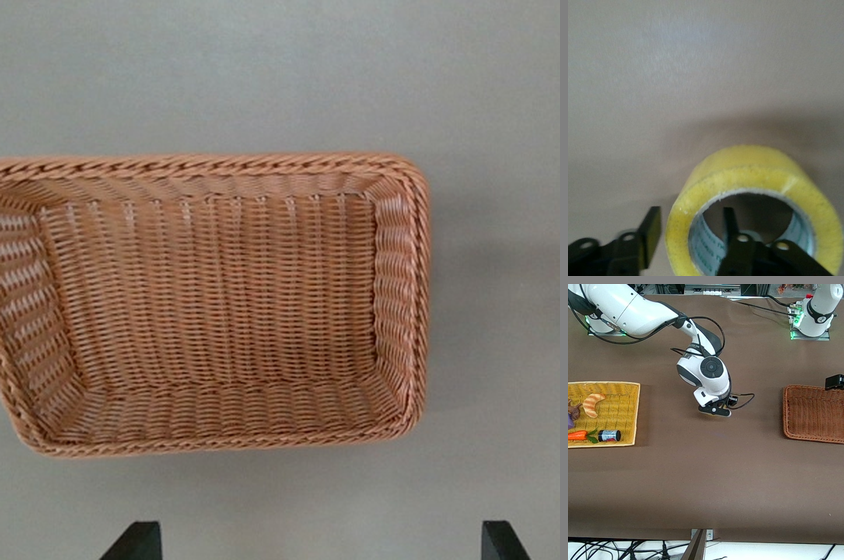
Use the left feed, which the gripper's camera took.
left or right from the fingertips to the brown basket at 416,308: Right.
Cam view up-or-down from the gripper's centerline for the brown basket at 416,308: Up.
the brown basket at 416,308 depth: 433mm.
